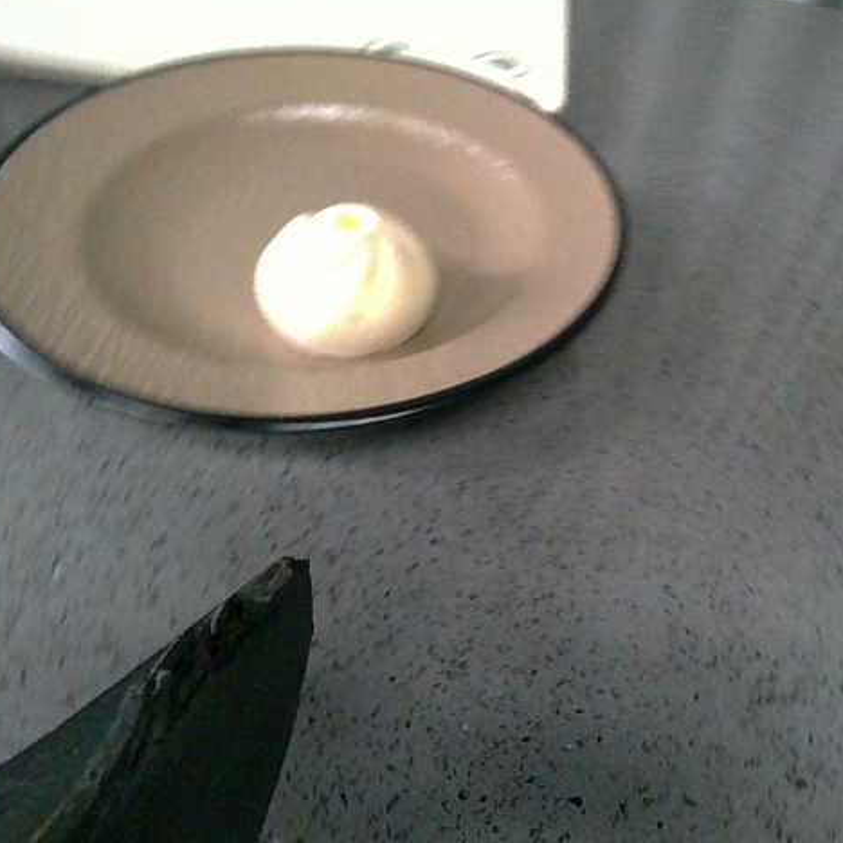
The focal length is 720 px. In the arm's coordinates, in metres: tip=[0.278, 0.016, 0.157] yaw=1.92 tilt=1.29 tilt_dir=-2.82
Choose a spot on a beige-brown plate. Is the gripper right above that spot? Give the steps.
Beige-brown plate: at (121, 229)
Where the gripper would land: (521, 808)
Gap right in the picture ≈ -0.149 m
Gap up in the picture ≈ 0.168 m
Picture right, in the arm's axes = (cos(yaw), sin(yaw)) = (cos(1.92), sin(1.92)) = (-0.342, 0.940)
Picture up, in the arm's axes = (-sin(yaw), cos(yaw)) = (-0.940, -0.342)
Move = gap right × picture right + gap up × picture up = -0.149 × (-0.342, 0.940) + 0.168 × (-0.940, -0.342) = (-0.107, -0.198) m
Target = tip + move = (0.278, 0.016) + (-0.107, -0.198) = (0.171, -0.182) m
Distance to move = √((-0.107)² + (-0.198)²) = 0.225 m
Lined up (within 0.02 m)? 0.225 ≥ 0.02, so no
